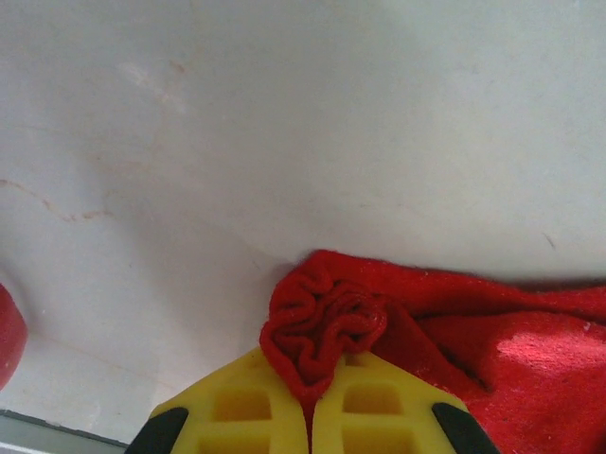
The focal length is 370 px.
Verify: pixel 240,430 has smaller depth from the camera than pixel 211,293.
Options: No | Yes
=> Yes
Where along the depth axis is the red sock @ 473,340, counting from the camera?
Options: 1.9 in | 3.5 in
=> 3.5 in
How far from the camera would you say pixel 391,151 is?
Options: 5.2 in | 3.7 in | 1.9 in | 2.7 in
=> 2.7 in
Give me the range from the camera to pixel 331,208.
Options: 4.6 in | 3.0 in
=> 3.0 in
Estimate how far from the lens pixel 308,162 is.
Options: 2.7 in | 5.8 in | 4.0 in | 1.9 in
=> 2.7 in
Depth reading at pixel 401,364?
Options: 2.6 in | 3.6 in
=> 3.6 in
How distant is pixel 211,293 from the red sock @ 473,340?
Options: 2.6 in | 1.7 in
=> 2.6 in
How far apart are pixel 308,162 and pixel 331,208 in real space, point to point?
=> 0.5 in
